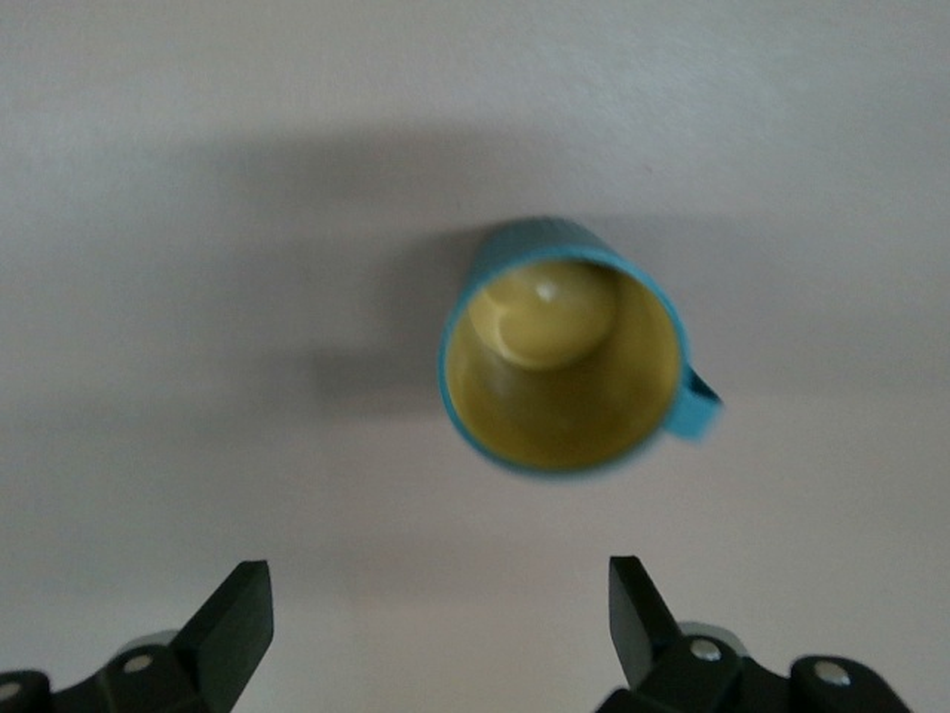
1. When packing items in order from the camera's right side to its left side, would the gripper be packed after the handle?
Yes.
2. With the camera held level facing south, which way from centre lies the handle, east or west?
West.
